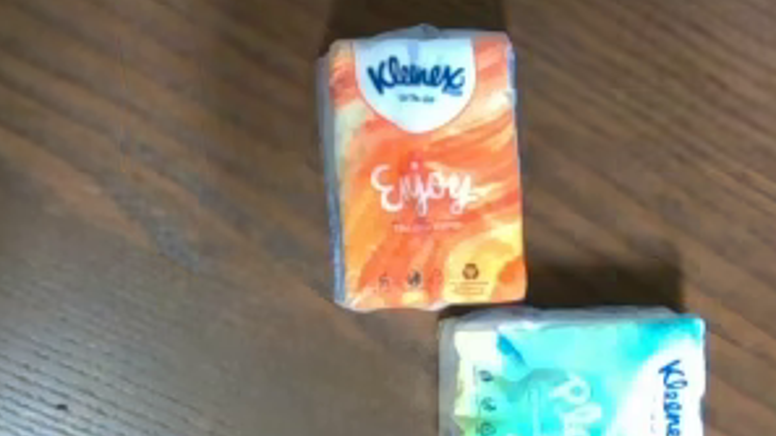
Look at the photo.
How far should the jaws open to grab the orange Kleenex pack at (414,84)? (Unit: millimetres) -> Around 54 millimetres, I'd say.
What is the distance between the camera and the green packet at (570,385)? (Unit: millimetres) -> I'd estimate 237 millimetres.
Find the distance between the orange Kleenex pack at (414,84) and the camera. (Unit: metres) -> It's about 0.229 metres away.
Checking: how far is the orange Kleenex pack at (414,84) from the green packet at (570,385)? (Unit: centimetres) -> The distance is about 9.4 centimetres.
